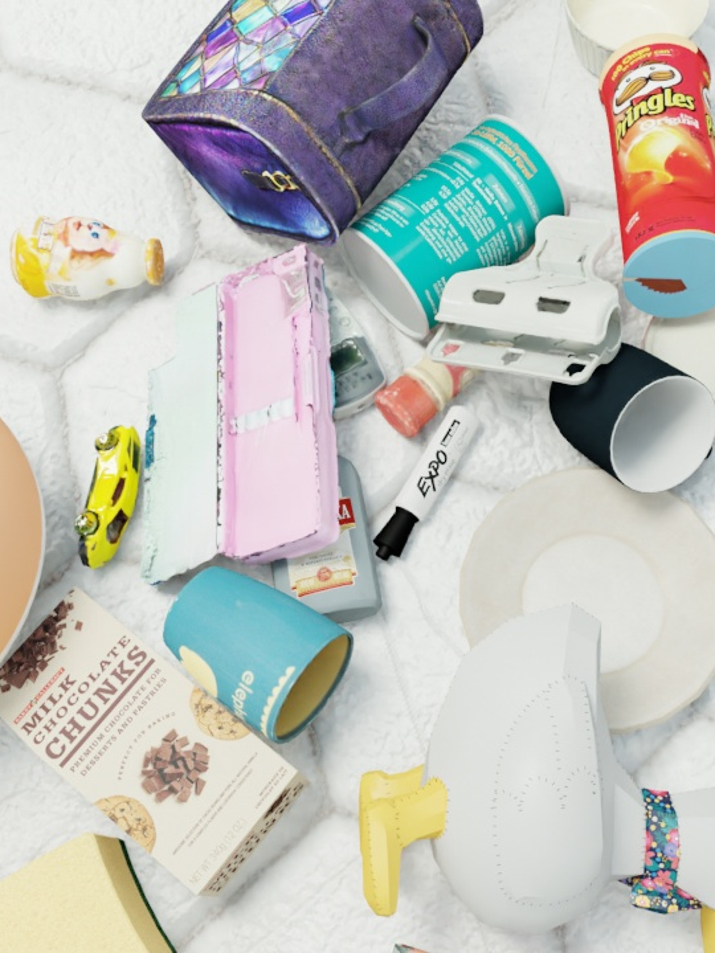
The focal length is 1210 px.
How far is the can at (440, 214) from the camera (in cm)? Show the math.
Edge pixels: (369, 296), (541, 153)
Actual size ≈ 16.6 cm
Size in pixels = √((541 - 369)² + (296 - 153)²) = 224 px
Distance = focal length × actual size / size in pixels = 1210 × 16.6 / 224 = 89.7 cm
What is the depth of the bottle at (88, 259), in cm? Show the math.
Edge pixels: (11, 259), (164, 259)
Actual size ≈ 11.6 cm
Size in pixels = 164 - 11 = 153 px
Distance = focal length × actual size / size in pixels = 1210 × 11.6 / 153 = 91.7 cm
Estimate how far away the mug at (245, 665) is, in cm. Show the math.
Edge pixels: (173, 602), (329, 699)
Actual size ≈ 12.0 cm
Size in pixels = √((329 - 173)² + (699 - 602)²) = 184 px
Distance = focal length × actual size / size in pixels = 1210 × 12.0 / 184 = 78.9 cm
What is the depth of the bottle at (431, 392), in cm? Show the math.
Edge pixels: (398, 433), (468, 367)
Actual size ≈ 7.0 cm
Size in pixels = √((468 - 398)² + (433 - 367)²) = 96 px
Distance = focal length × actual size / size in pixels = 1210 × 7.0 / 96 = 88.2 cm
